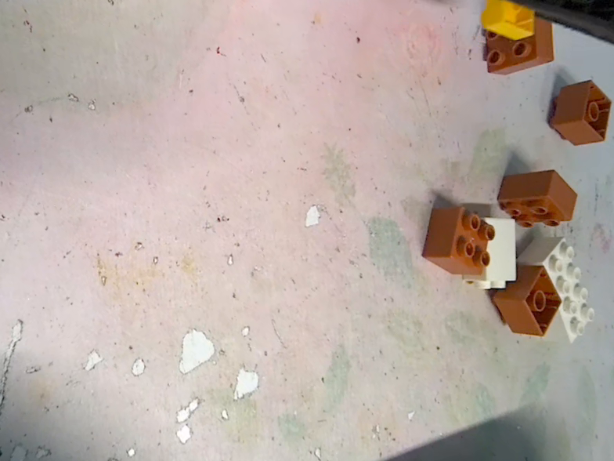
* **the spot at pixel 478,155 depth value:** 41.9 cm.
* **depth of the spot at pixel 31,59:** 20.4 cm.
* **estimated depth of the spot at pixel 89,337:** 21.9 cm.
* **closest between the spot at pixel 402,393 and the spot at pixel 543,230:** The spot at pixel 402,393.
